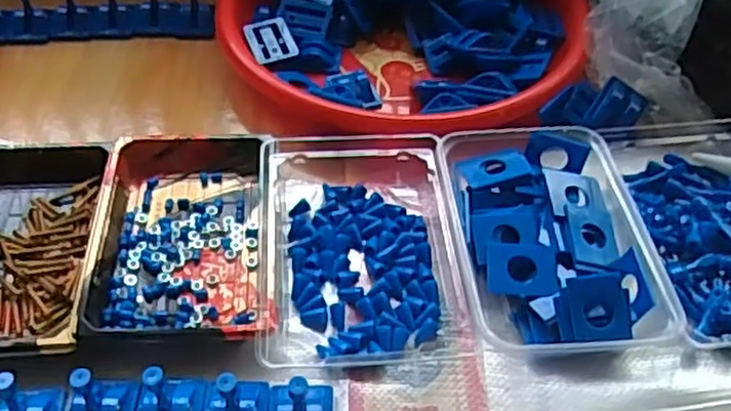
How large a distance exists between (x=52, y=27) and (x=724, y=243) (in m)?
0.547

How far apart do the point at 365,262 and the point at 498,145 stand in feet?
0.413

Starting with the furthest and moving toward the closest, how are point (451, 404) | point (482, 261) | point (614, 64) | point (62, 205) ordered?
point (614, 64)
point (62, 205)
point (482, 261)
point (451, 404)

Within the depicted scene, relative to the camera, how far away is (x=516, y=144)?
19.77 inches

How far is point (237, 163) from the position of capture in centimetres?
52.3

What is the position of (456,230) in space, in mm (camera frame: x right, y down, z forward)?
(55, 15, 446)

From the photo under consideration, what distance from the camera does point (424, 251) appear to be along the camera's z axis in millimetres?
463

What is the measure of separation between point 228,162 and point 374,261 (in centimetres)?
14.1

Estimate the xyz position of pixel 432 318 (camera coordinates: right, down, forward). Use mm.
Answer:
(39, 66, 430)

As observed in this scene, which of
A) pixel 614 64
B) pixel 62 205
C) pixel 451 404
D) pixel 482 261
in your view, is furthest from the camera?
pixel 614 64

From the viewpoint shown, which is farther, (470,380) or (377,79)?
(377,79)

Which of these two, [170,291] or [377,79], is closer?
[170,291]

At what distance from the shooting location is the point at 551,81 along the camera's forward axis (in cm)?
54.2

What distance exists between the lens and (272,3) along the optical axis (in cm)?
62.9

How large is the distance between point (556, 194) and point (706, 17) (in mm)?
247

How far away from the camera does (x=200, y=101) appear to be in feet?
1.855

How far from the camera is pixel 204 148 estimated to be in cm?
52.3

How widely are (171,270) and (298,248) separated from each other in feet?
0.260

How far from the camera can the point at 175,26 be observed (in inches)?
24.53

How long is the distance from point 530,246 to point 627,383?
0.308ft

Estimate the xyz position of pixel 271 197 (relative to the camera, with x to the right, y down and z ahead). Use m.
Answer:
(-0.061, -0.005, 0.468)

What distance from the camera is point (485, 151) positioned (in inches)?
19.65

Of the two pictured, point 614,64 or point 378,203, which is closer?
point 378,203
